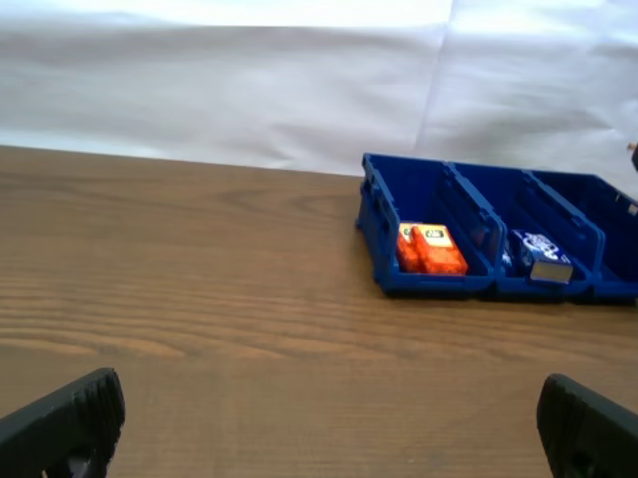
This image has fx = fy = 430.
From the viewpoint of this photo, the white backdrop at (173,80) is 20.5 inches away.
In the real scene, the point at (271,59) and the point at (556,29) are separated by 13.7 inches, point to point.
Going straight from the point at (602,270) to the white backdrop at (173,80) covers 21.2 inches.
